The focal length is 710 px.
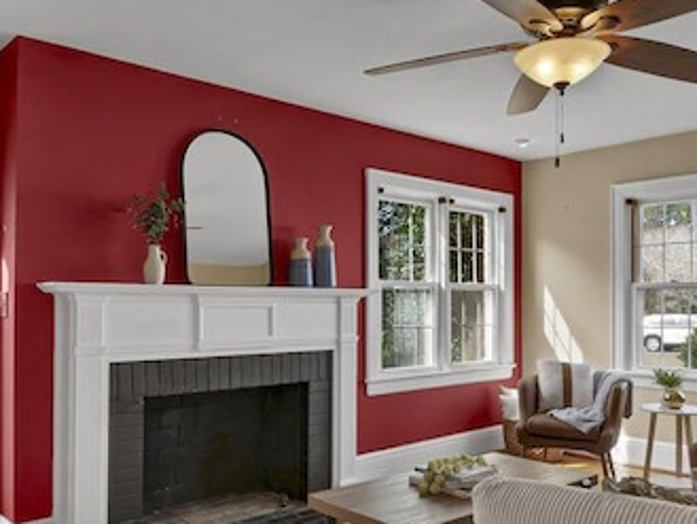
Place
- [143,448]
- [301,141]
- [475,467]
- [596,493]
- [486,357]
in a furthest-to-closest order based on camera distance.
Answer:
1. [486,357]
2. [301,141]
3. [143,448]
4. [475,467]
5. [596,493]

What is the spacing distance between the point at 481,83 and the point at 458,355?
2491mm

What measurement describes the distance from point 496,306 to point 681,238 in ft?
5.14

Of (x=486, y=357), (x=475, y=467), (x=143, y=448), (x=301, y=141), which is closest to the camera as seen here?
(x=475, y=467)

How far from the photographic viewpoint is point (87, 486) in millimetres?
3529

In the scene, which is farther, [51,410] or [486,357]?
[486,357]

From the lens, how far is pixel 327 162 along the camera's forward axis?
4.94m

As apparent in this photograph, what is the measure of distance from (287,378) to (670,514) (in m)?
3.12

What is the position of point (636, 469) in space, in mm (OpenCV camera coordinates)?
(2247, 1621, 5440)

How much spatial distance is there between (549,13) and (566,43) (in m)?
0.13

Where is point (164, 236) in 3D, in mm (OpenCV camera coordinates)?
(-1040, -138, 4059)

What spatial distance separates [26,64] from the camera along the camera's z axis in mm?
3568

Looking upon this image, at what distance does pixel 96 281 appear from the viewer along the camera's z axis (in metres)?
3.78

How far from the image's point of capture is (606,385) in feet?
16.4

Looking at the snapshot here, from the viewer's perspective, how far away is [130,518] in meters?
3.67

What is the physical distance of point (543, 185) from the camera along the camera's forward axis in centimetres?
630

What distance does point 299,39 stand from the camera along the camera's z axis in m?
3.60

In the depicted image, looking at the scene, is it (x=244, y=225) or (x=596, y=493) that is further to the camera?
(x=244, y=225)

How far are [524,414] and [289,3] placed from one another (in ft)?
11.4

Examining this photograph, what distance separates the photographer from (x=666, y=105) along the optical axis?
470 centimetres

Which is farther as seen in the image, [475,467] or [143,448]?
[143,448]

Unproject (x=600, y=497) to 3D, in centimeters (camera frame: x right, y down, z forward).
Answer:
(59, 55, 162)

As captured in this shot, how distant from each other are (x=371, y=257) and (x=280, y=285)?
0.92 meters
